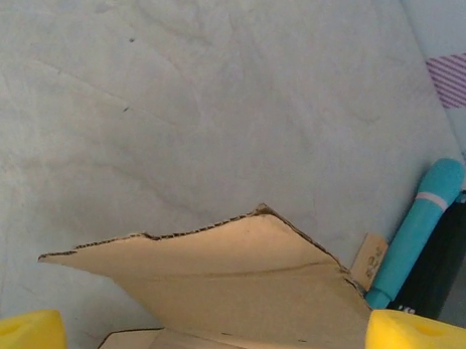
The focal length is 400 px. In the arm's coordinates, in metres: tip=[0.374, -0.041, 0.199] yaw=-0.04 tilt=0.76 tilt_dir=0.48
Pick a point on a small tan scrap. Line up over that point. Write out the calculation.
Small tan scrap: at (368, 259)
Spot straight below the gripper: (19, 220)
Error right in the image ≈ 0.357 m
Error up in the image ≈ -0.091 m
Image right, in the arm's axes = (cos(yaw), sin(yaw)) = (cos(-0.04), sin(-0.04)) = (0.999, -0.040)
Image up, in the arm's axes = (-sin(yaw), cos(yaw)) = (0.040, 0.999)
Move = error right * image right + error up * image up = 0.357 * (0.999, -0.040) + (-0.091) * (0.040, 0.999) = (0.353, -0.105) m
Target = tip + move = (0.374, -0.041) + (0.353, -0.105) = (0.727, -0.146) m
Distance to move = sqrt(0.353^2 + (-0.105)^2) = 0.368 m
Lined up before the move (within 0.02 m)? 0.368 >= 0.02, so no
